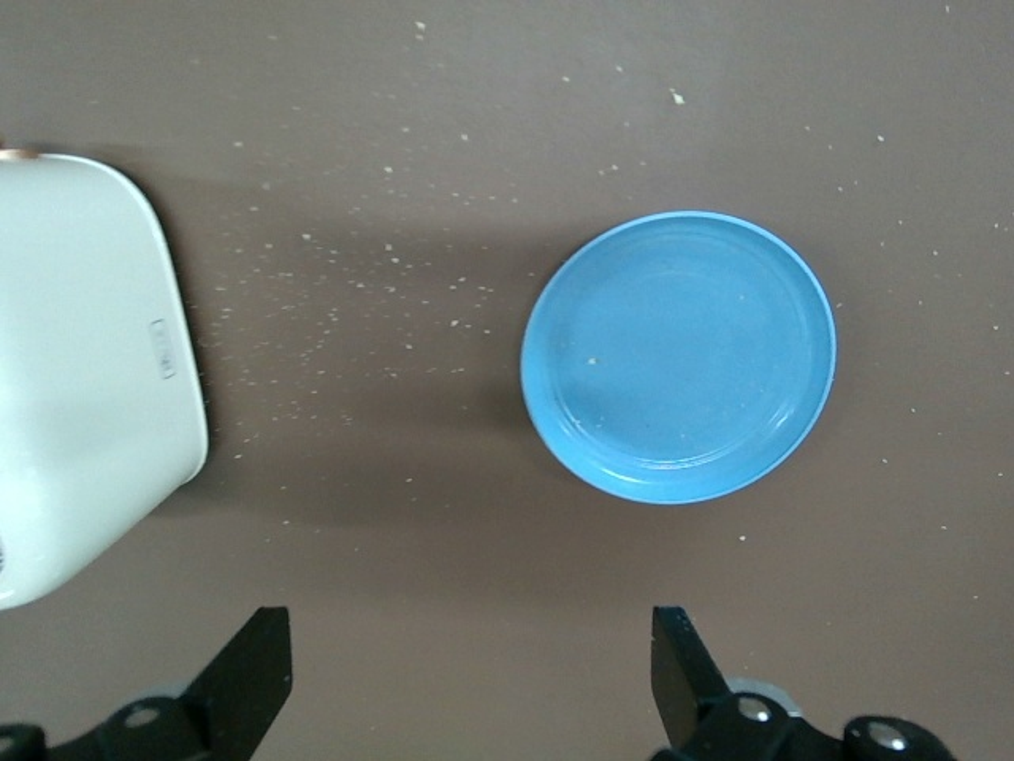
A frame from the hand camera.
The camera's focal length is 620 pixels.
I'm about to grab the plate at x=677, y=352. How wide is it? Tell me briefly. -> Roughly 197 millimetres.
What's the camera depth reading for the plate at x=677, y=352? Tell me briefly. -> I'd estimate 406 millimetres.
